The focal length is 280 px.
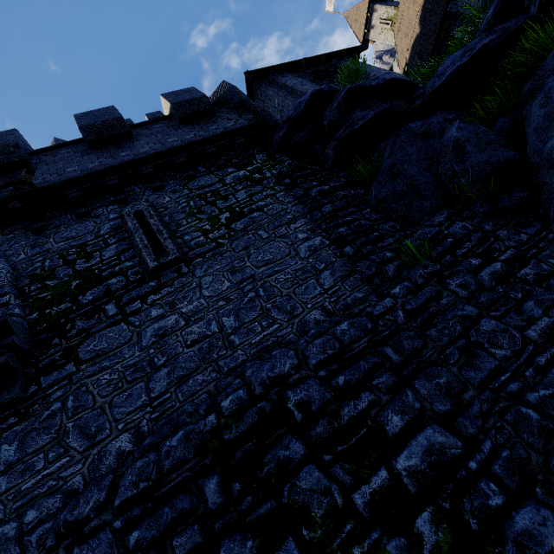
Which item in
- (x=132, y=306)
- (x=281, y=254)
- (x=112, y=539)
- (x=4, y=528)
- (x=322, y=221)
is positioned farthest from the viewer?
(x=322, y=221)

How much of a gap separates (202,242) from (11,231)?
4.92 m

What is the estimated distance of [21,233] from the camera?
270 inches

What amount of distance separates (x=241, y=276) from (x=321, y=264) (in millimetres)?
1713

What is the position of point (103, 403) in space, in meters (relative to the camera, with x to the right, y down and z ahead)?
(-2.65, 1.93, 4.23)

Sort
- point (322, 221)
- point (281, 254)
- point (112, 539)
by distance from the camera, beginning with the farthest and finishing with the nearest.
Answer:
point (322, 221) → point (281, 254) → point (112, 539)

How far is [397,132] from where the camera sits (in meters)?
7.26

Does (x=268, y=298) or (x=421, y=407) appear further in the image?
(x=268, y=298)

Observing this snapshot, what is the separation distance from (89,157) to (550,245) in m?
11.6

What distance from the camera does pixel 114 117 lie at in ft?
29.5

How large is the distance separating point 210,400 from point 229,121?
30.1ft

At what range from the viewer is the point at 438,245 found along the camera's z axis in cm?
549

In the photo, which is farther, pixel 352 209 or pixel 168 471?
pixel 352 209

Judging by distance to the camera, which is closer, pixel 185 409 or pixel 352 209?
pixel 185 409

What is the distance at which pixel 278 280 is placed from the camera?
5.64m

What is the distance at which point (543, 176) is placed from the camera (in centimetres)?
556

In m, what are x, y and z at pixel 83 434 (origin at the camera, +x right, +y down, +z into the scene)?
(-2.77, 2.25, 3.97)

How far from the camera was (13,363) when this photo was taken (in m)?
4.36

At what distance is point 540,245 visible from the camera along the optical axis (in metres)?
5.12

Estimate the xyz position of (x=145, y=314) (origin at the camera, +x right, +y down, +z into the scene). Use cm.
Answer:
(-247, 71, 522)

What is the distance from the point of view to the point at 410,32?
2267cm

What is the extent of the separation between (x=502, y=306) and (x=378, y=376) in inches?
98.2

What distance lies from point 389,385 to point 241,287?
10.2 feet
